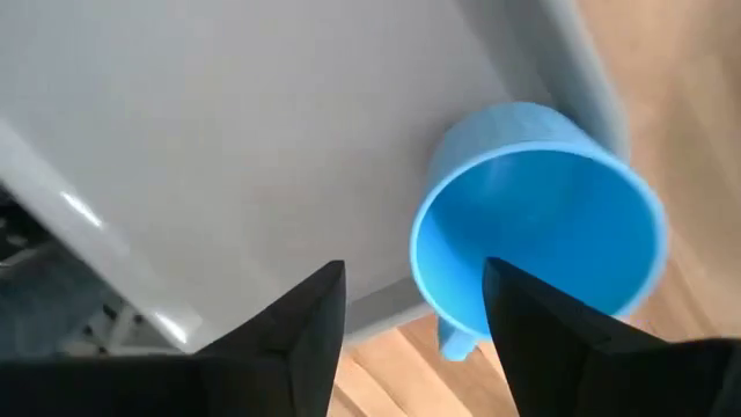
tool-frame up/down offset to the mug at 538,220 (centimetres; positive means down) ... 2.3
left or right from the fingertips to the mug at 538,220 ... right
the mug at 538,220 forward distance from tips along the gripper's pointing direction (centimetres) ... 9.7
